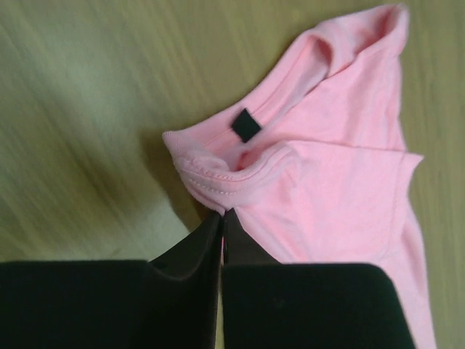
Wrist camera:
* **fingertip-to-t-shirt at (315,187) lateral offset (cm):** right by 7.0
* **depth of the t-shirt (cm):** 22.6
